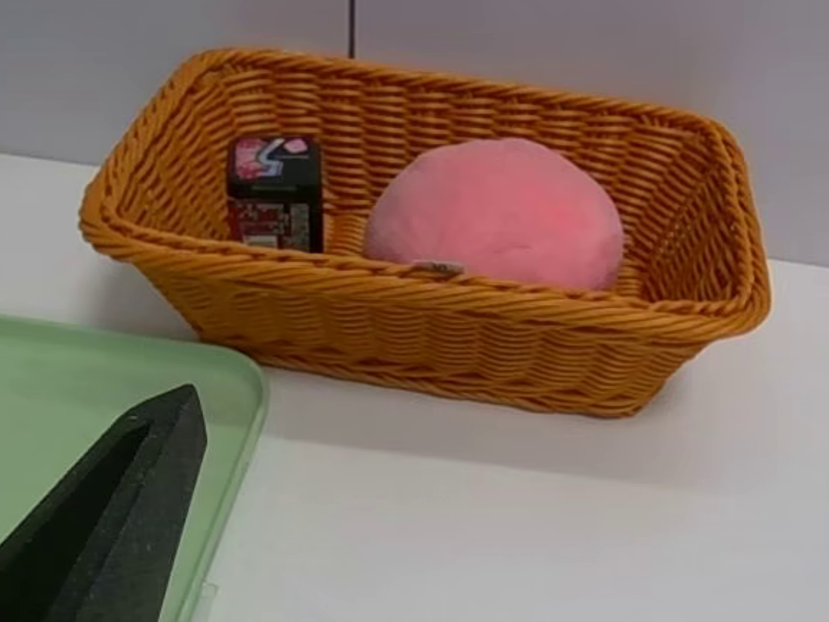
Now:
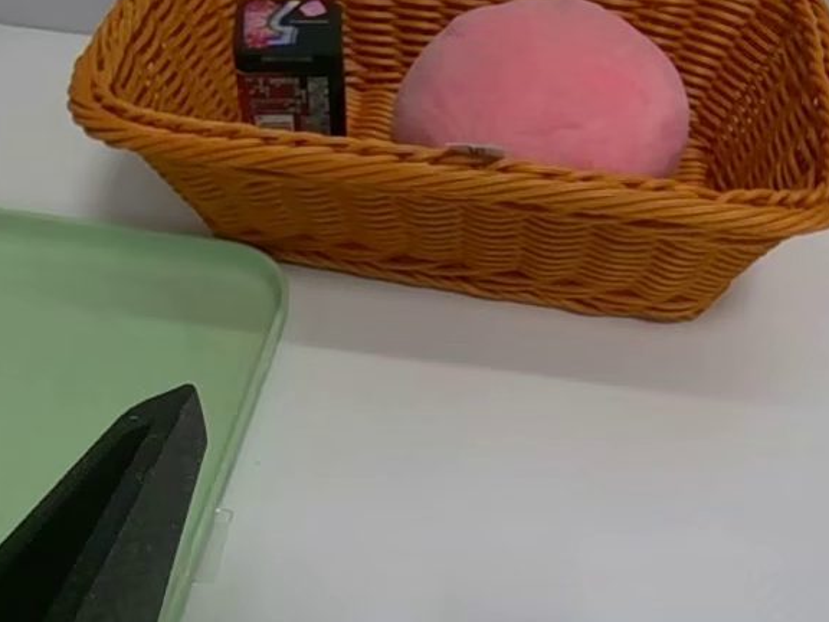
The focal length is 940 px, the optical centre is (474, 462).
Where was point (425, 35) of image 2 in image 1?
[392, 169]
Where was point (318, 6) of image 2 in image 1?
[300, 143]
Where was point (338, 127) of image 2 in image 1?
[316, 246]
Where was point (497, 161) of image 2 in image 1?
[457, 276]
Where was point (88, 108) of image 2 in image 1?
[96, 227]
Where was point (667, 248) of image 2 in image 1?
[607, 351]
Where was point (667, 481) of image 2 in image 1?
[611, 557]
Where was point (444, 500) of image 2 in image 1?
[410, 575]
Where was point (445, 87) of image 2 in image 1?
[411, 213]
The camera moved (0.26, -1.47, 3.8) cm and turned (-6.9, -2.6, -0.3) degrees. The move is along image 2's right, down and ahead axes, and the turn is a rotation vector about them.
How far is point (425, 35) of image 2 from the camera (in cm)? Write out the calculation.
Same point in image 1: (392, 169)
Lens distortion: small
Without the rotation = (392, 169) rotated by (6.9, 2.6, 0.3) degrees = (434, 40)
Parallax in x = 434 - 425 = 9 px, too small to triangulate
Estimated depth ≈ 46.4 cm
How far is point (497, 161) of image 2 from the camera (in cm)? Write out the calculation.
Same point in image 1: (457, 276)
Lens distortion: small
Without the rotation = (457, 276) rotated by (6.9, 2.6, 0.3) degrees = (501, 155)
Parallax in y = 155 - 161 = -6 px, too small to triangulate
Estimated depth ≈ 32.3 cm
